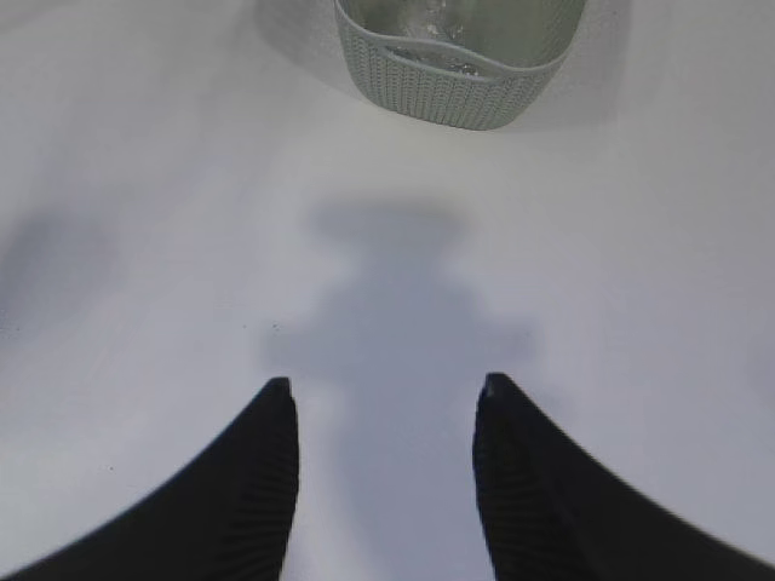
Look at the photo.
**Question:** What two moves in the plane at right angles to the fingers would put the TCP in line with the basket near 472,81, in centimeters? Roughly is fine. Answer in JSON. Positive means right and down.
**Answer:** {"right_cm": 6, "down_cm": -3}

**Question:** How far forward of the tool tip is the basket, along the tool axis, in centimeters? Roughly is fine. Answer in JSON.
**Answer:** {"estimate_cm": 27}

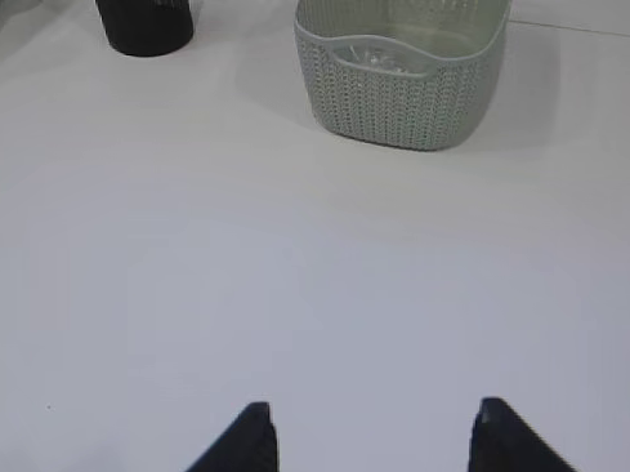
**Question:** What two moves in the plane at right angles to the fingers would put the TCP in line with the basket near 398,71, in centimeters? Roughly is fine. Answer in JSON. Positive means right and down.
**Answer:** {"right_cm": 3, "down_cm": -3}

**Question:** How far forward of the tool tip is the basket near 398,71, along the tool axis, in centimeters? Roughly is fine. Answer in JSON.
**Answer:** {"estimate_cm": 36}

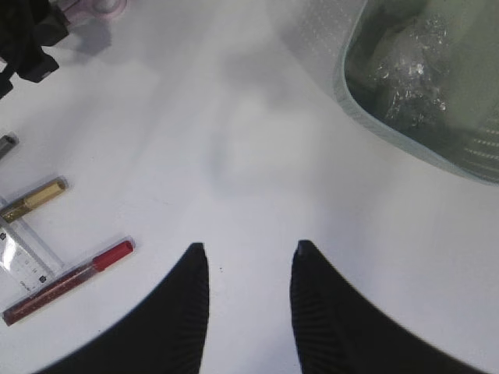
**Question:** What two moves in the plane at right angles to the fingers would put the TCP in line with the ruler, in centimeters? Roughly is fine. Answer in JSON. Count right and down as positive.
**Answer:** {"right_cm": -20, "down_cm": 14}

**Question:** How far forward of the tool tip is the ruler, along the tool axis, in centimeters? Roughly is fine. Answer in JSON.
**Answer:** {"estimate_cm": 19}

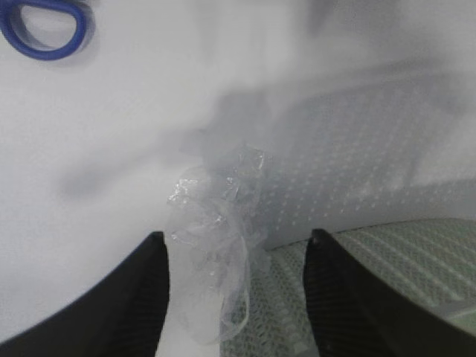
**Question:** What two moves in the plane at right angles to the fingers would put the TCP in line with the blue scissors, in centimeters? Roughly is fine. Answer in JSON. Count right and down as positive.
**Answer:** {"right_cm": -10, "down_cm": -6}

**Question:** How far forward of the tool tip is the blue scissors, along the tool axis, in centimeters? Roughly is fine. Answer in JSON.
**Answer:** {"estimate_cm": 7}

